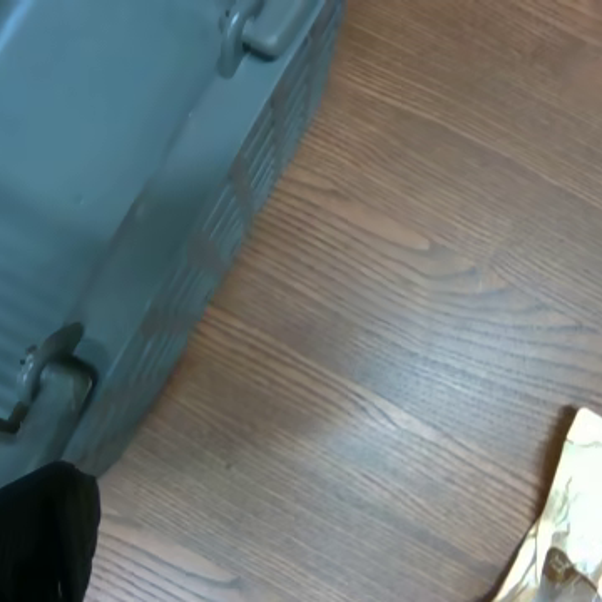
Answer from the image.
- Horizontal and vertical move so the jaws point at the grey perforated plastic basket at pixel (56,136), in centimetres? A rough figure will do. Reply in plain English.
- 22 cm to the left and 1 cm up in the gripper's own frame.
